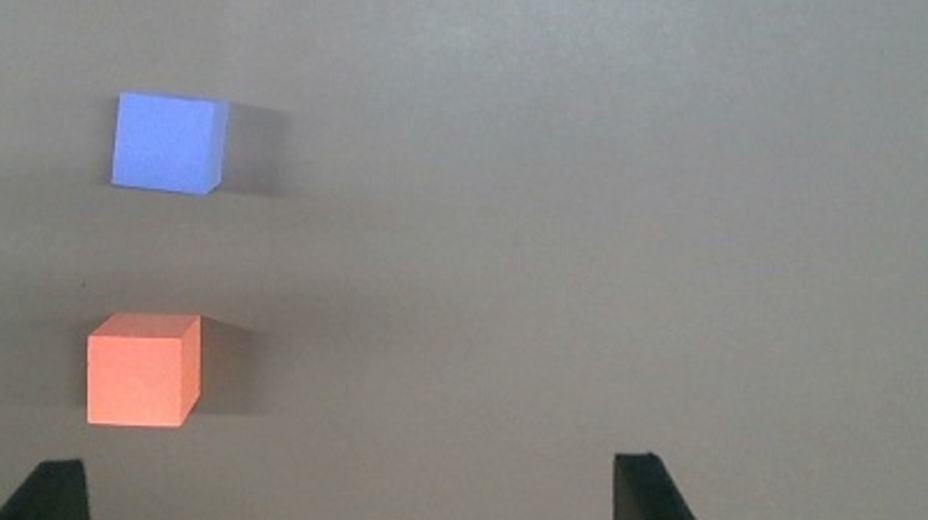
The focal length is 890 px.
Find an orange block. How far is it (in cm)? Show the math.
Position in the image: (141, 353)
Edge pixels: (87, 368), (198, 372)
Span in the image = sqrt((198 - 87)^2 + (372 - 368)^2) = 111 px
Physical span ≈ 7.2 cm
Depth = focal length * physical span / span in the image = 890 * 7.2 / 111 = 57.7 cm
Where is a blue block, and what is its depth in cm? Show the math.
Position in the image: (171, 134)
Edge pixels: (165, 189), (174, 97)
Span in the image = sqrt((174 - 165)^2 + (189 - 97)^2) = 92 px
Physical span ≈ 5.9 cm
Depth = focal length * physical span / span in the image = 890 * 5.9 / 92 = 57.1 cm
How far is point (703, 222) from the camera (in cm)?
63.8
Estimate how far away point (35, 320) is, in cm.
64.1
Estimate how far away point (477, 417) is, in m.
0.651
